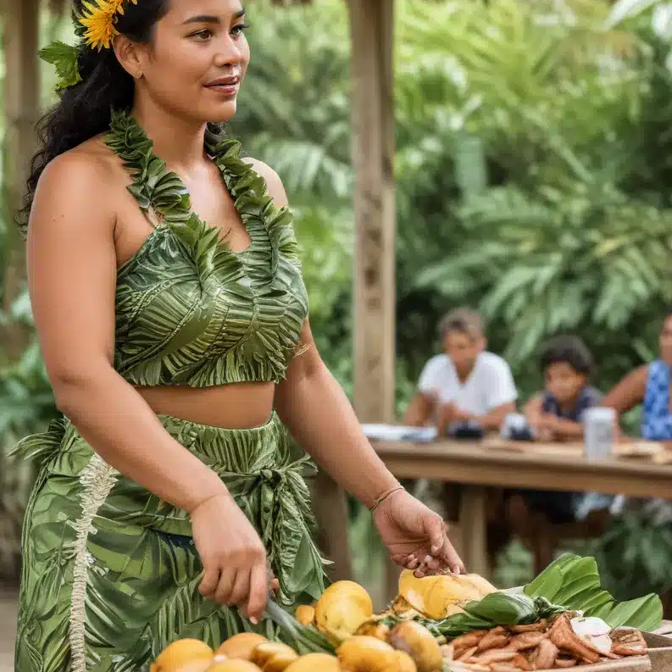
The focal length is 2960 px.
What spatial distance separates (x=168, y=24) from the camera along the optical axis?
12.1 ft

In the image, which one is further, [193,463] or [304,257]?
[304,257]

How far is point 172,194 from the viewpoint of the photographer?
12.3ft

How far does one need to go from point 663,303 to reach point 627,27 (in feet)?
9.79

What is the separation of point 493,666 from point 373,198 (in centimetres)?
920

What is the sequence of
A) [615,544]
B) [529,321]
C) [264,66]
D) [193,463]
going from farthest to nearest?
[264,66] → [529,321] → [615,544] → [193,463]

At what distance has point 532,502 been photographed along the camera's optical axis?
11.0m

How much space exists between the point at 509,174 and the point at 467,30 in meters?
2.41

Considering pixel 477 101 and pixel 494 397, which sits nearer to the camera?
pixel 494 397

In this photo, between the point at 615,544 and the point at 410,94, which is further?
the point at 410,94

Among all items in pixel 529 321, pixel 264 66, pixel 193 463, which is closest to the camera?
pixel 193 463

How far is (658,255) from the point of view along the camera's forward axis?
65.5ft

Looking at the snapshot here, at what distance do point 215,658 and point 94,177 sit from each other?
2.35 feet

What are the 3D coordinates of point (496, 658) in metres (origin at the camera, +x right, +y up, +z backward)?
(0.19, -0.38, -3.46)

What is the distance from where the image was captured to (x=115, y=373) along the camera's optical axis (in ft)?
11.5

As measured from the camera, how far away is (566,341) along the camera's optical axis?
11600 mm

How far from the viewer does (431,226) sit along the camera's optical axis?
21.8 meters

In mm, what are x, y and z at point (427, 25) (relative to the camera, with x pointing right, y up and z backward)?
(754, 2557, -24353)

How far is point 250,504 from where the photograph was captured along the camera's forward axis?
3.86 metres

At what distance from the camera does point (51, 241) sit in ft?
11.6

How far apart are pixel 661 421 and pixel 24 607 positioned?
24.4 feet

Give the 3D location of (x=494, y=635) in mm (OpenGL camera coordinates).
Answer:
(190, -359, -3551)

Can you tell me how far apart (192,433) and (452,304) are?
691 inches
